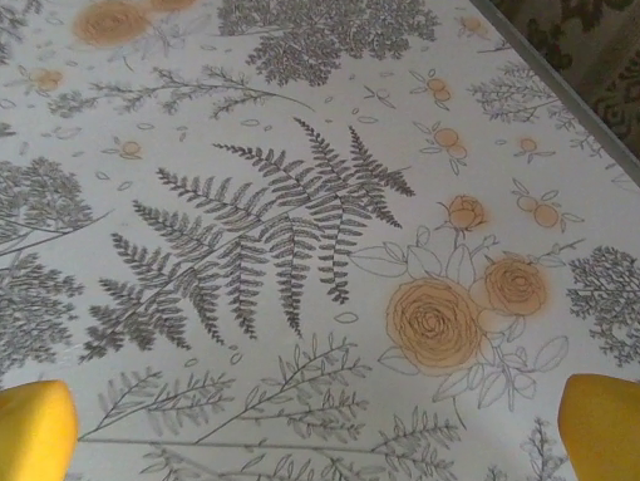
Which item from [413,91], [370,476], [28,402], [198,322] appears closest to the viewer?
[28,402]

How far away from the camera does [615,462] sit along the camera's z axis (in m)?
0.081

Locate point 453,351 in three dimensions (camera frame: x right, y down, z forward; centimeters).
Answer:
(5.3, 4.4, 19.9)

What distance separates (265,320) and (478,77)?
18.4 centimetres

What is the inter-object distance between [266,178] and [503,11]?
0.258m

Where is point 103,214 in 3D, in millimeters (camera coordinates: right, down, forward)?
(-95, -12, 213)

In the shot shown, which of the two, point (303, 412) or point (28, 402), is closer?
point (28, 402)

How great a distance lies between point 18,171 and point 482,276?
215mm

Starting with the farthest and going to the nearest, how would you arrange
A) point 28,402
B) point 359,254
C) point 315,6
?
point 315,6 > point 359,254 > point 28,402

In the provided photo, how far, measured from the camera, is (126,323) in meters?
0.192

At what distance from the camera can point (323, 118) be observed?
0.250 meters

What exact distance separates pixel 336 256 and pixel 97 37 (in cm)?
18.5

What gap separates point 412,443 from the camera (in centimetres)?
18.1

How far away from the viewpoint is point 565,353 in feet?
0.663

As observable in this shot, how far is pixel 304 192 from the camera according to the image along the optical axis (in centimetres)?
22.8

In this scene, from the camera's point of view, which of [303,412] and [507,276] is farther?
[507,276]

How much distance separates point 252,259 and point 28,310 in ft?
0.296

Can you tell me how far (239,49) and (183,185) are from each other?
9.4 centimetres

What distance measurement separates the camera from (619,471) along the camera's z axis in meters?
0.080

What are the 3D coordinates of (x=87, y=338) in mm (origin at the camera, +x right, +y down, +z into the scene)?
(-90, 38, 188)

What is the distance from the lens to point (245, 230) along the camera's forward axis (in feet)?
0.707

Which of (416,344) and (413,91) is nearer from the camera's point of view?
(416,344)

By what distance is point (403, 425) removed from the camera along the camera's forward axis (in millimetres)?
184
